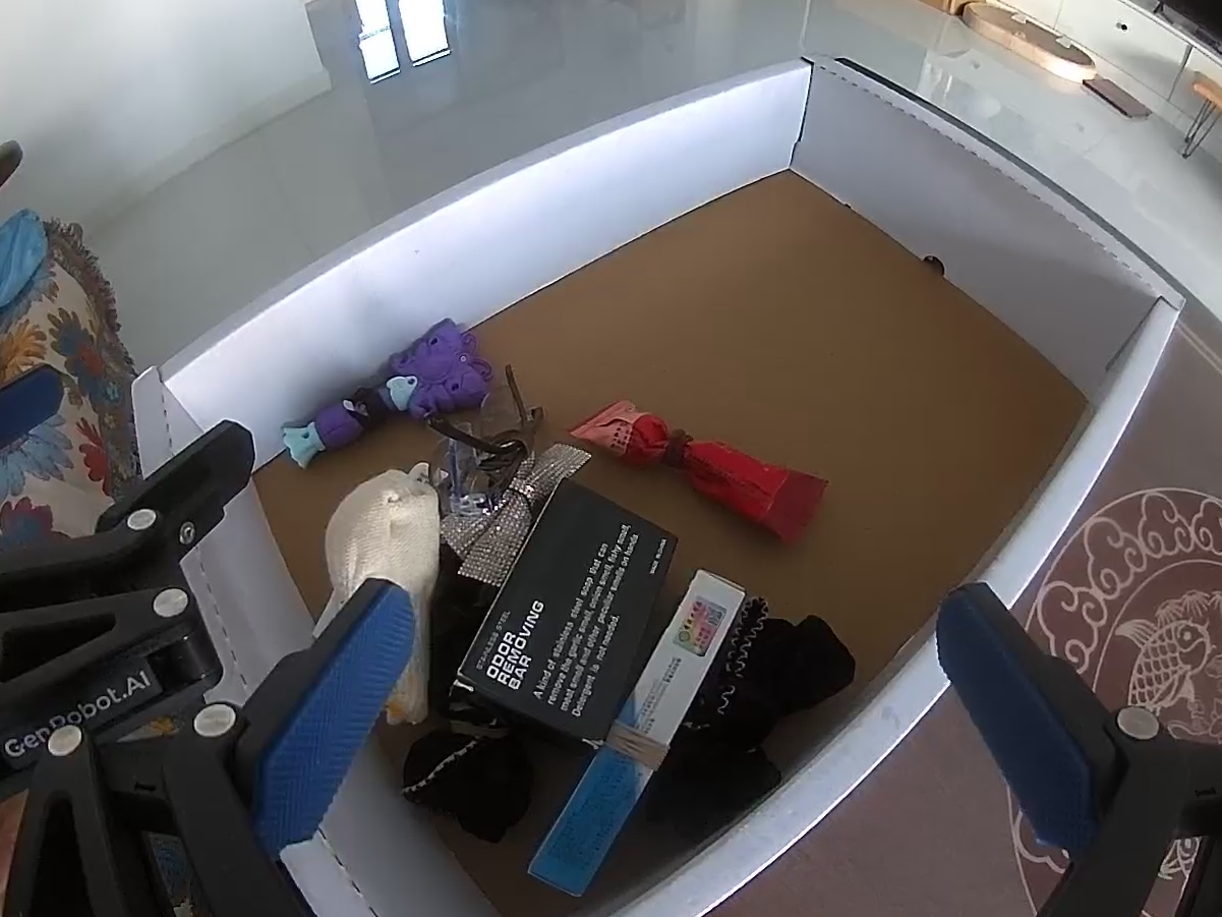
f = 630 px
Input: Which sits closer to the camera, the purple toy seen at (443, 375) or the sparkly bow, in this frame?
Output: The sparkly bow.
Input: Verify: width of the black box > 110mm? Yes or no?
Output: No.
